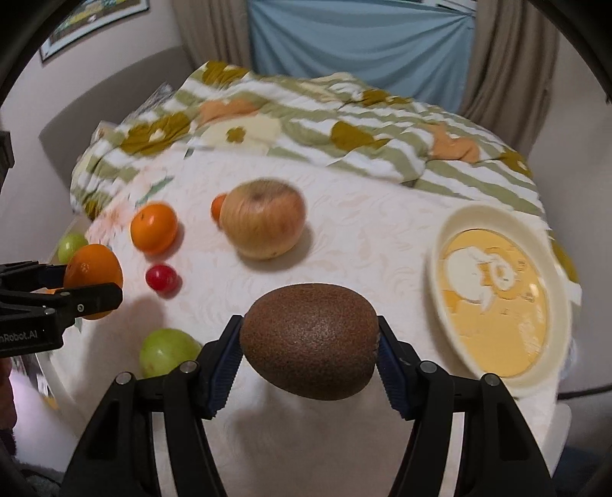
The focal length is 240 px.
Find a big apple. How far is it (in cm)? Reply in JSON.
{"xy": [264, 224], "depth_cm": 16.6}
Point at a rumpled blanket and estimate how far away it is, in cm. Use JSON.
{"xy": [306, 126], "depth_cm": 63.7}
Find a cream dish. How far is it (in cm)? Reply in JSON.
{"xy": [501, 294], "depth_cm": 17.2}
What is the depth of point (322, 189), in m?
0.259
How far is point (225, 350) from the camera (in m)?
0.087
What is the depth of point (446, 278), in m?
0.185
